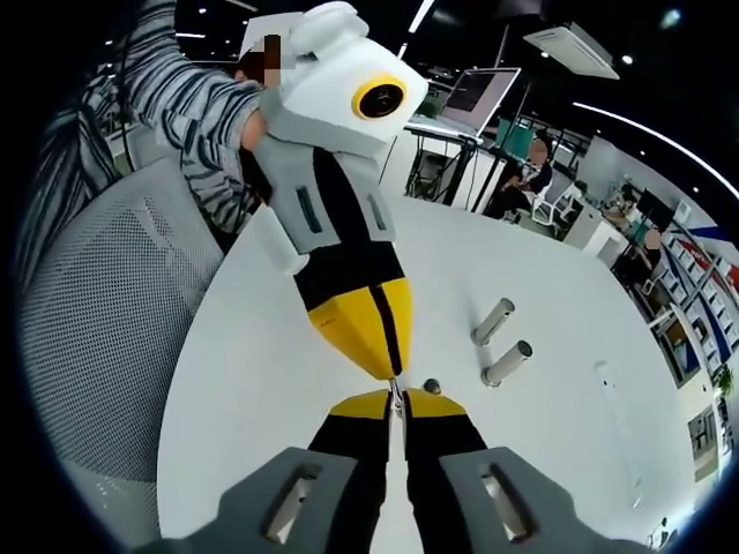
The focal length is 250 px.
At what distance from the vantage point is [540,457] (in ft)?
0.547

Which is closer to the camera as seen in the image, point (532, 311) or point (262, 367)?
point (262, 367)

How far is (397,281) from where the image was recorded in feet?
0.413

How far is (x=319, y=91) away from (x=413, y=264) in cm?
28.6

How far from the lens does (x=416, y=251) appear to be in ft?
1.238

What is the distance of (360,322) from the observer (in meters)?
0.101

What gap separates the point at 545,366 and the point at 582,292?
1.109 ft

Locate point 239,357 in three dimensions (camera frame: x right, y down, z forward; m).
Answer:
(-0.134, 0.070, 0.187)

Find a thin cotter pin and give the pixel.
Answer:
[396,396]

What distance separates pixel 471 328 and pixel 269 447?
0.835ft

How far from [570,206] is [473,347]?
3.629 m

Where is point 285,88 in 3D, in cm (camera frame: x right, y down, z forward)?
(-4.4, -8.5, 7.5)

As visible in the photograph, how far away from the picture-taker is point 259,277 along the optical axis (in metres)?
0.261

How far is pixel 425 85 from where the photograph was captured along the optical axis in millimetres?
95

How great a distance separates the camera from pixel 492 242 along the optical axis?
47.5cm

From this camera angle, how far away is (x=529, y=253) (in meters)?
0.499

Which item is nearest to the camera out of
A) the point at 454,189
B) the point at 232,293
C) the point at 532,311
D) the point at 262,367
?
the point at 262,367
